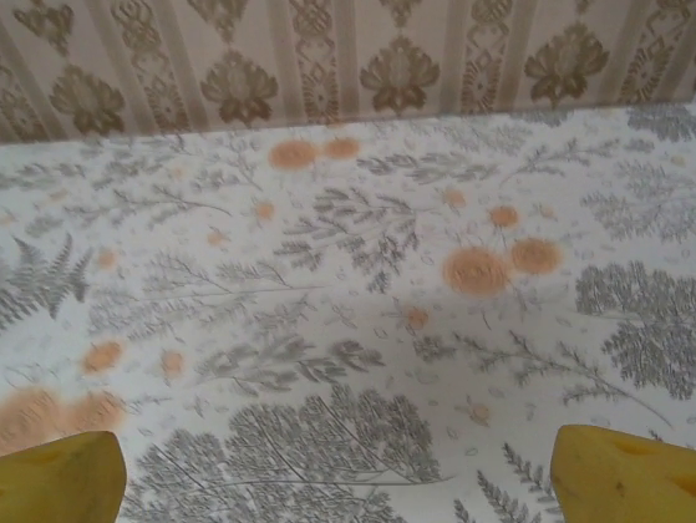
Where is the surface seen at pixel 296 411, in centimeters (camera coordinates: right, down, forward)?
(-2.8, 8.0, 25.9)

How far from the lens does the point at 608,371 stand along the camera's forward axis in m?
0.265

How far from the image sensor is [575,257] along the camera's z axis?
0.317m

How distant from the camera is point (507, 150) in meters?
0.391

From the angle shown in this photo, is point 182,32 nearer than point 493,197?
No

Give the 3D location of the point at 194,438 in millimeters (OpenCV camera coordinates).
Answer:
(-81, 94, 252)

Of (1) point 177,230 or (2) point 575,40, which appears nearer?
(1) point 177,230

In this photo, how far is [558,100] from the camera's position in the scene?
0.447m

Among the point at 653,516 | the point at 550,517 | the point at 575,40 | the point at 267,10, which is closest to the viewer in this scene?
the point at 653,516

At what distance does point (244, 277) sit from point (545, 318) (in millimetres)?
189

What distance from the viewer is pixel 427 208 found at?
35.3cm

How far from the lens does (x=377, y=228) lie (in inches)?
13.50

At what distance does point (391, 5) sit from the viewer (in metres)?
0.380

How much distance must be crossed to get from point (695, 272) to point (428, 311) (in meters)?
0.167

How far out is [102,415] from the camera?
0.263 metres

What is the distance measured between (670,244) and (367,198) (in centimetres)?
20.3

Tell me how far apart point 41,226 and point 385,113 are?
1.000 feet

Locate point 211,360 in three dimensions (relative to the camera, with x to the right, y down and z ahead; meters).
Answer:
(-0.080, 0.058, 0.282)

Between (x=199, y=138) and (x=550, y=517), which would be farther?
(x=199, y=138)

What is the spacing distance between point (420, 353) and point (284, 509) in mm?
109

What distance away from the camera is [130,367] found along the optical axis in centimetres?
28.1

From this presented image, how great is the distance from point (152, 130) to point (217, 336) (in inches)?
10.32

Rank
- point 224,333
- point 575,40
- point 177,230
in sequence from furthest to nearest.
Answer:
1. point 575,40
2. point 177,230
3. point 224,333
